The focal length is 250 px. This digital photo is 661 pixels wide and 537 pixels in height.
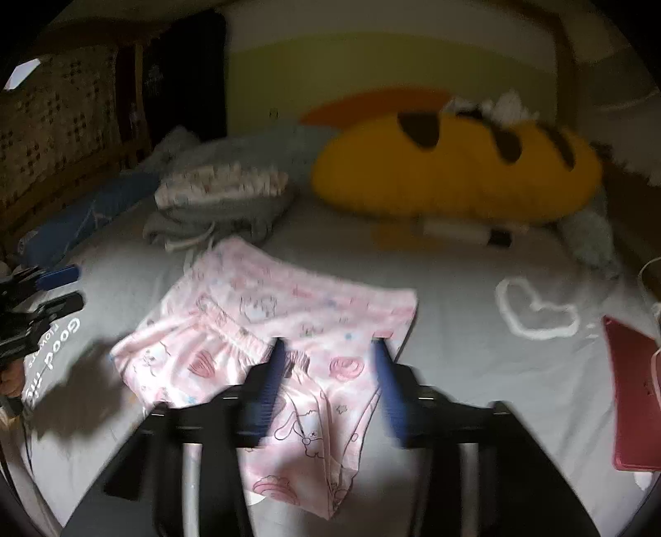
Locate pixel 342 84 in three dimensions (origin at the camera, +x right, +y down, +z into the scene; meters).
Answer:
(0.044, -0.741, 0.762)

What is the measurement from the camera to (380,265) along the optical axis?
1.114 ft

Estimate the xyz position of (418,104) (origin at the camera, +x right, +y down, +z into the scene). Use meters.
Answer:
(0.289, -0.575, 0.655)

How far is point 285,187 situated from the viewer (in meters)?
0.44

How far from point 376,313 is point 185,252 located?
0.35 metres

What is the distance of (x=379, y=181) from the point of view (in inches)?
15.83

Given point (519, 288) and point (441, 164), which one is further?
point (441, 164)

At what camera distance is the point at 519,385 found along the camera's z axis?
170mm

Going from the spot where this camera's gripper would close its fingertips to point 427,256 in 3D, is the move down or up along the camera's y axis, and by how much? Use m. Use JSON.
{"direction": "up", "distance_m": 0.070}

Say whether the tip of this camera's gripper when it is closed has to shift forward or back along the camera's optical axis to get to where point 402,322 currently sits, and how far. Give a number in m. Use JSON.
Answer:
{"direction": "forward", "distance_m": 0.109}

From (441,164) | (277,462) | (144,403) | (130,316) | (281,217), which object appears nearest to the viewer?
(277,462)

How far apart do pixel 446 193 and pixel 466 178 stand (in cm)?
4.8

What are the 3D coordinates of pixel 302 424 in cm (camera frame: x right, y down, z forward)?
(-2.0, 10.4, 16.0)

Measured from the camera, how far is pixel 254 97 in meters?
0.83

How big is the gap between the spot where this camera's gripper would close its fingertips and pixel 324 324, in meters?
0.12

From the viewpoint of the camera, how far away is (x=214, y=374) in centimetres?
18.7

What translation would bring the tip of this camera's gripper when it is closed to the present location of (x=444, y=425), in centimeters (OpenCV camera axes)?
(3.4, 0.9, -6.6)

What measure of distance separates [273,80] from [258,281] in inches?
37.29

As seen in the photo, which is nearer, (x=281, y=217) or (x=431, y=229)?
(x=431, y=229)

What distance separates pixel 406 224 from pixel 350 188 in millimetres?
119

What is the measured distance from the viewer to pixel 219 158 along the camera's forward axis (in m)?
0.71

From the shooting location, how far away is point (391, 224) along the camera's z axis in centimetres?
44.1

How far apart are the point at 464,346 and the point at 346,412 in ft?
0.44

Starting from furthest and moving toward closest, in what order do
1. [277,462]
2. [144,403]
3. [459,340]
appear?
[459,340]
[144,403]
[277,462]

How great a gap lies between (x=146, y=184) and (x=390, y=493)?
3.610 ft

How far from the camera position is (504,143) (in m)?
0.34
